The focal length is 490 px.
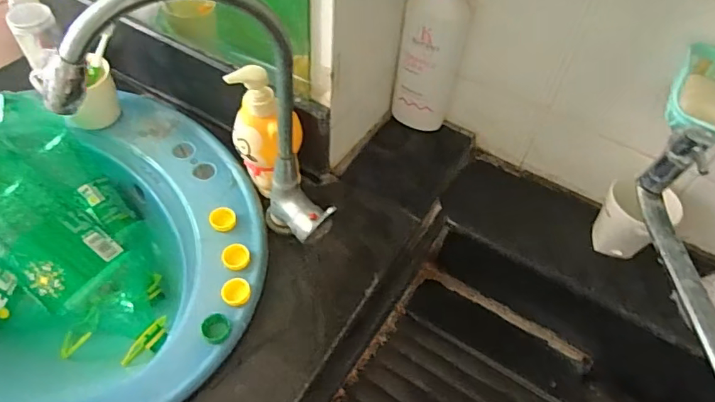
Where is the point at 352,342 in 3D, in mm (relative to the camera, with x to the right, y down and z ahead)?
(-5, 164, 566)

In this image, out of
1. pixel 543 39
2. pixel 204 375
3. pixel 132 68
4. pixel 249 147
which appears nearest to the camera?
pixel 204 375

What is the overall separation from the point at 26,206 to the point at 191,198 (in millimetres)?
182

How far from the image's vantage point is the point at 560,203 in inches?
29.36

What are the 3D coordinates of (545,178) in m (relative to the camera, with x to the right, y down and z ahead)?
(0.289, -0.034, 0.749)

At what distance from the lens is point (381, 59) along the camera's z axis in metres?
0.681

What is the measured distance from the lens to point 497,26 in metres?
0.641

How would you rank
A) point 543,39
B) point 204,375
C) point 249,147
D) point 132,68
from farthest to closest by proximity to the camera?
point 132,68 → point 543,39 → point 249,147 → point 204,375

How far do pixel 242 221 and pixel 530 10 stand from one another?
447 millimetres

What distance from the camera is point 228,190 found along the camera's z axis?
650mm

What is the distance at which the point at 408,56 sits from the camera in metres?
0.685

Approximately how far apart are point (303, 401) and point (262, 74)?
0.347 meters

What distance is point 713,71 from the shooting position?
0.525 metres

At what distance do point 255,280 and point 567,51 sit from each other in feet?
1.582

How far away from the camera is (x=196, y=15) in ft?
2.422

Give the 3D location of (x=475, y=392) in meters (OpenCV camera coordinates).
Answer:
(0.163, 0.265, 0.676)

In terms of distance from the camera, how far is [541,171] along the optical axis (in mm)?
747

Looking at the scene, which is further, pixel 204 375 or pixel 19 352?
pixel 19 352

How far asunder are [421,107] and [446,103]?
0.133 feet

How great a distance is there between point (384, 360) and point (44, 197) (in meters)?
0.485

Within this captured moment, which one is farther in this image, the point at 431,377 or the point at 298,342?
the point at 431,377

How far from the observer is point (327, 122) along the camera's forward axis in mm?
609

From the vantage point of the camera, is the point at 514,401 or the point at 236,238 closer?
the point at 236,238
